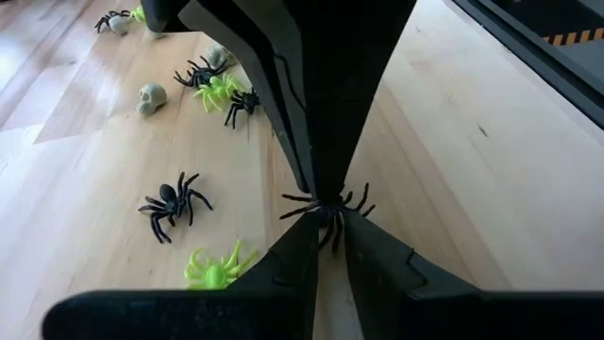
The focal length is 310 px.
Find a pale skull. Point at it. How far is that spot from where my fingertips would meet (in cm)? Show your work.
Where the fingertips would meet: at (333, 226), depth ≈ 11.0 cm
Pale skull: at (150, 97), depth ≈ 17.1 cm
Forward = object depth − fingertip depth = 17.1 − 11.0 = 6.1 cm
Right of the fingertips ≈ -9.7 cm
Down from the fingertips ≈ -6.1 cm
Straight-line distance = √(forward² + right² + down²) = √(6.1² + (-9.7)² + (-6.1)²) = 13.0 cm
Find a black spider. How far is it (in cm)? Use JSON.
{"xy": [170, 204], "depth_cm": 12.6}
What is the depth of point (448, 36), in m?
0.180
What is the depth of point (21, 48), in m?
0.266
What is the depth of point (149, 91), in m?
0.170
